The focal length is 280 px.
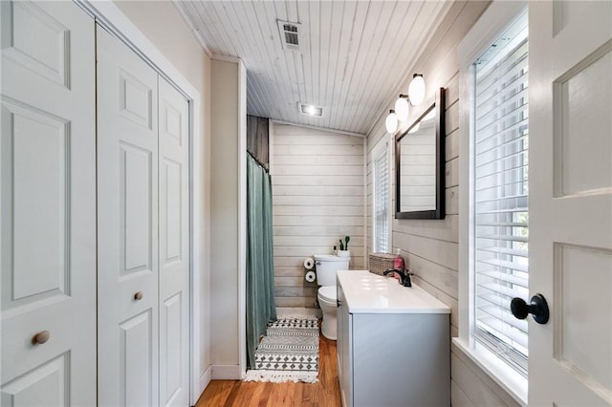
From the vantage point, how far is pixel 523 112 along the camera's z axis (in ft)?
2.97

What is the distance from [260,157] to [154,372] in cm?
240

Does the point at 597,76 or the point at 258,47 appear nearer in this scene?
the point at 597,76

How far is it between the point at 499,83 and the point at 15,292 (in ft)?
5.48

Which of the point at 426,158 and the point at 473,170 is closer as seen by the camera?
the point at 473,170

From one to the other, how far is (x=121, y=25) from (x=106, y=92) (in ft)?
1.00

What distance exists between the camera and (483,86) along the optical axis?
1.10 metres

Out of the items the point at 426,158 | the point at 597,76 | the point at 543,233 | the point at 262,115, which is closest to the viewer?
the point at 597,76

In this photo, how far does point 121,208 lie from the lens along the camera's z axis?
1.17 metres

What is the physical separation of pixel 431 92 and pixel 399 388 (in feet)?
5.03

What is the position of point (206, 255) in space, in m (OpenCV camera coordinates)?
(-0.73, 0.38, 2.03)

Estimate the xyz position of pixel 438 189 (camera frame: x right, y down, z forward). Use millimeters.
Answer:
(674, -71, 1407)

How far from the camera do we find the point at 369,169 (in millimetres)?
3260

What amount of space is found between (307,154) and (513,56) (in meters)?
2.59

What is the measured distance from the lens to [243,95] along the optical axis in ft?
7.05

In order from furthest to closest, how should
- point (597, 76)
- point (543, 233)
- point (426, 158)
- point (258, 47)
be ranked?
point (258, 47) > point (426, 158) > point (543, 233) > point (597, 76)

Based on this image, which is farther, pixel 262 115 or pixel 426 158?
pixel 262 115

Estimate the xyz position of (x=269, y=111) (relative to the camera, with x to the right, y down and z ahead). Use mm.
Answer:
(-414, -1038, 3111)

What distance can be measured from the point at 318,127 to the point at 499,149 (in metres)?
2.58

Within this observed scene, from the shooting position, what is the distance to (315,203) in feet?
11.3

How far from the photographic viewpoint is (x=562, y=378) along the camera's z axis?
596 millimetres

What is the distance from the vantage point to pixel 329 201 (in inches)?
136

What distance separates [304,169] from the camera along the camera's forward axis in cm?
344
